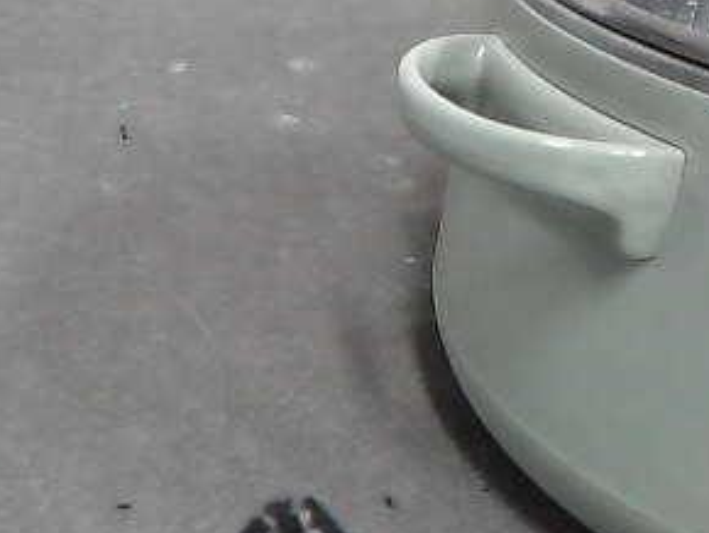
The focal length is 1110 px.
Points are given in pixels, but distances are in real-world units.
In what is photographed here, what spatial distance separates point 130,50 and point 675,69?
0.420 m

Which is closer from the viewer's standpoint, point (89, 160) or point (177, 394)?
point (177, 394)

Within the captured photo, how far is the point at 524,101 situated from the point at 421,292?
154 millimetres

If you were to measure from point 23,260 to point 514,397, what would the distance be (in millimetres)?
204

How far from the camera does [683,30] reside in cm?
22.3

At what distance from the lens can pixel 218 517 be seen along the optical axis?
0.295 m

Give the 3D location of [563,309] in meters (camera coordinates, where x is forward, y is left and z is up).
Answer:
(0.258, -0.048, -0.010)

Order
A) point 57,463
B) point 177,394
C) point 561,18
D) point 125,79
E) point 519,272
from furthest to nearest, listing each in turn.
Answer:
point 125,79 > point 177,394 > point 57,463 > point 519,272 > point 561,18

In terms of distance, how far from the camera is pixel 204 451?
12.53 inches

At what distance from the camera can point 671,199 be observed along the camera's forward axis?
0.225 metres

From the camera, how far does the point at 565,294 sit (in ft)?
0.838

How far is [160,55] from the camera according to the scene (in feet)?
1.922

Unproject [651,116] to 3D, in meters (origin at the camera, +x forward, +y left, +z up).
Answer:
(0.224, -0.058, 0.030)

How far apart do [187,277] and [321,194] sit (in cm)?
8.4

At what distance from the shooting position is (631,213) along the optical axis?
22.6cm

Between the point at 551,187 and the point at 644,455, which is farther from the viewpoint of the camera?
the point at 644,455

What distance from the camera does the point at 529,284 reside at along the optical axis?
10.51 inches

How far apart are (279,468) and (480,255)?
85 millimetres

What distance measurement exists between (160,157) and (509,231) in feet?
0.813

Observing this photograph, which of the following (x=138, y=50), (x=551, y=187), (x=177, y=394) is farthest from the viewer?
(x=138, y=50)

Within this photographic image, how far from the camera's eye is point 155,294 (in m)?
0.388

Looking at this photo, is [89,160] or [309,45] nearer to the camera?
[89,160]

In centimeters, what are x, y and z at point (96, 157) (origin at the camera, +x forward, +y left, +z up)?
(47.8, 11.2, 4.7)
